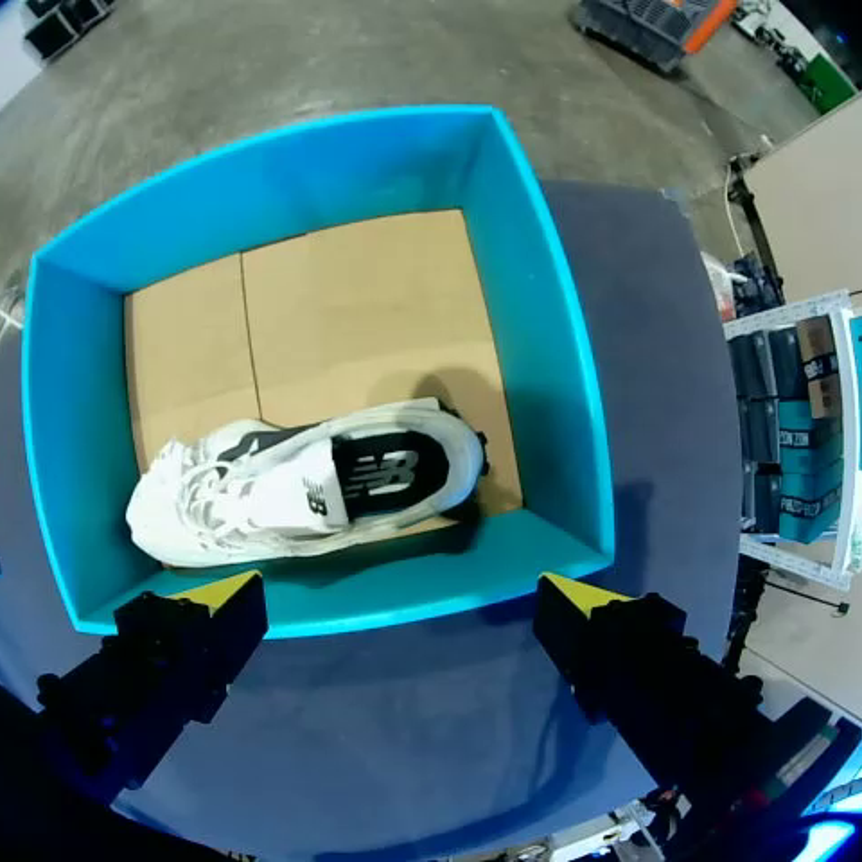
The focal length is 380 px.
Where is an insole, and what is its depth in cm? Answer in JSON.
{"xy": [387, 471], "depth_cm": 27.1}
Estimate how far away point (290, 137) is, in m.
0.174
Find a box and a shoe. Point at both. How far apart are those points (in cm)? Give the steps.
Box: pixel (318, 175), depth ≈ 22.4 cm
Shoe: pixel (259, 492), depth ≈ 22.7 cm
Difference in the image plane ≈ 23.1 cm
Depth difference = 22.7 - 22.4 = 0.3 cm
Straight-line distance = √(difference in the image plane² + depth difference²) = √(23.1² + 0.3²) = 23.1 cm
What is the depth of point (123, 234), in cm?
20.4
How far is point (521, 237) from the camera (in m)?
0.210
